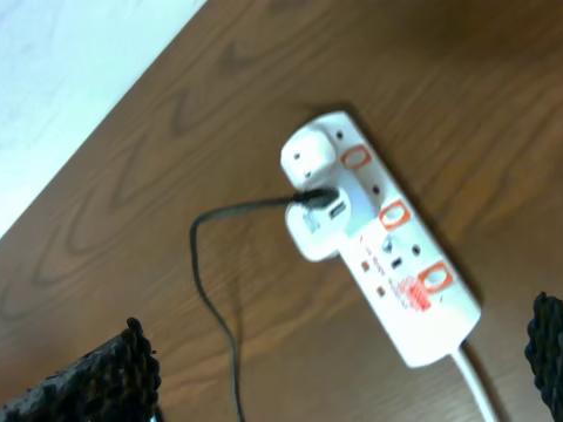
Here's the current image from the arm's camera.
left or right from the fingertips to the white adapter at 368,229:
right
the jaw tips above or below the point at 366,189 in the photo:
below
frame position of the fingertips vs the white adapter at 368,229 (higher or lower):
lower
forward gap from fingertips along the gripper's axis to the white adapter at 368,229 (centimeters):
19
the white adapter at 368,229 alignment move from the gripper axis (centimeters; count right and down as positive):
[3, 6]
